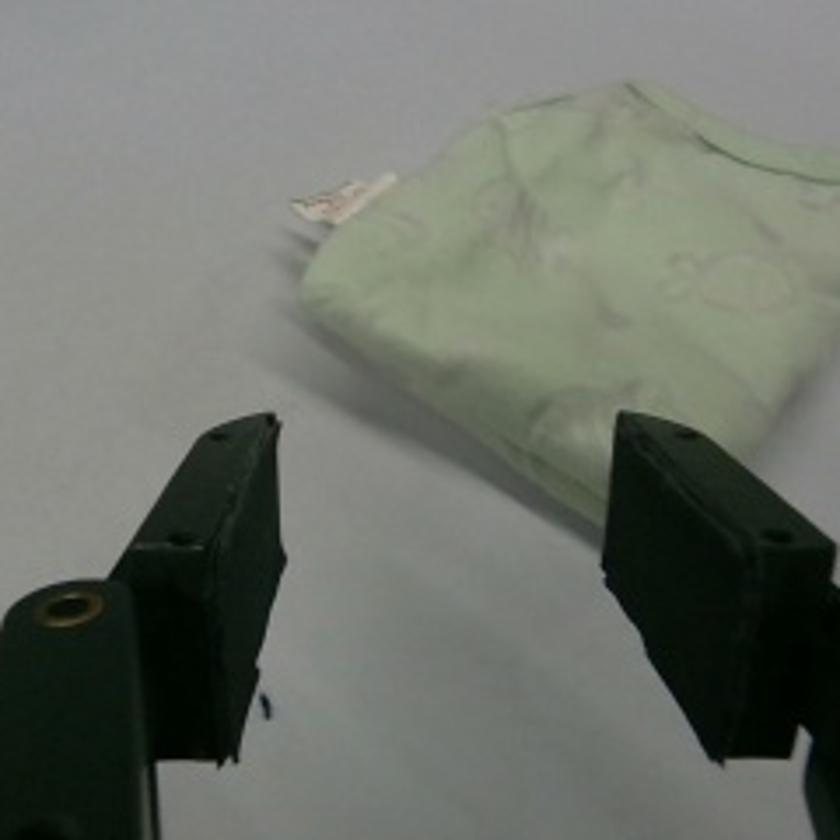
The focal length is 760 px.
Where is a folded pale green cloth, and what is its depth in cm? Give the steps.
Location: (621, 264)
Edges: (451, 141), (792, 387)
Size in pixels = sqrt((792 - 451)^2 + (387 - 141)^2) = 420 px
Actual size ≈ 9.7 cm
Depth = focal length * actual size / size in pixels = 760 * 9.7 / 420 = 17.6 cm
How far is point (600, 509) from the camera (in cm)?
15.3
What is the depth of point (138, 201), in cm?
21.9
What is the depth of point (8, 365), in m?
0.185
